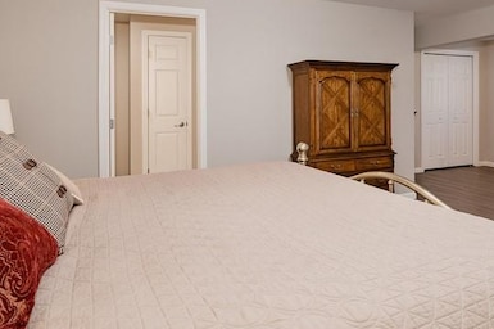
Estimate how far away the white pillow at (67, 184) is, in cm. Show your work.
Edge pixels: (48, 164), (78, 205)
Real size ≈ 22.6 cm
Size in pixels = √((78 - 48)² + (205 - 164)²) = 51 px
Focal length ≈ 390 px
Depth = focal length × real size / size in pixels = 390 × 22.6 / 51 = 172.8 cm
